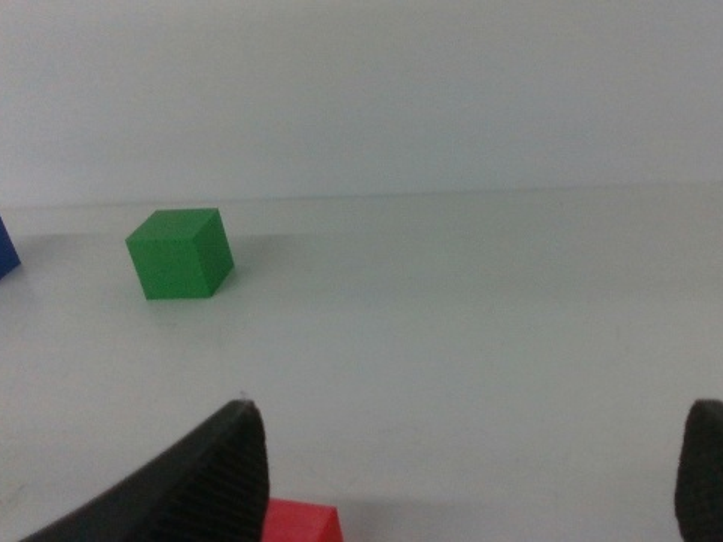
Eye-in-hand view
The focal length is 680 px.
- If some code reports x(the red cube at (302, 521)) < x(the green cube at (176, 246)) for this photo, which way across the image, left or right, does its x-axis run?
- Left.
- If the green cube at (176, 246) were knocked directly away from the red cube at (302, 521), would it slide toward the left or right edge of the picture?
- Left.
